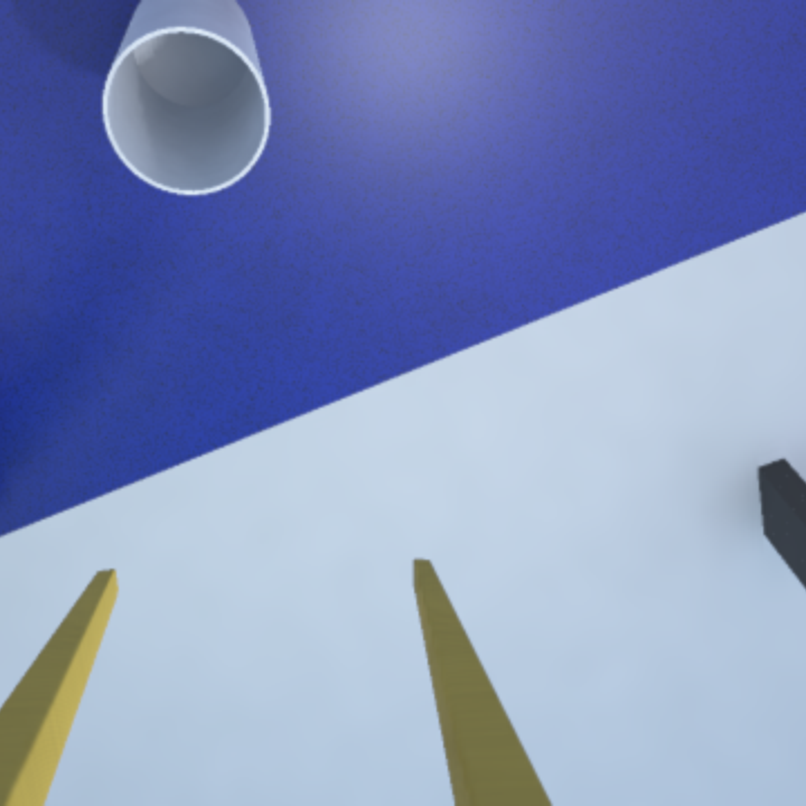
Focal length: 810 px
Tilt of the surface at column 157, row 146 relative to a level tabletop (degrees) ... 89
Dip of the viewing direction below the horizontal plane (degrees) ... 52
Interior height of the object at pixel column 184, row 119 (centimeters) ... 13.2
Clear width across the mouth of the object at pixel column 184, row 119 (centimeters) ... 7.2
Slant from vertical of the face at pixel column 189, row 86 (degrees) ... 90
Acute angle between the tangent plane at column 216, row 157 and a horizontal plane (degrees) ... 89
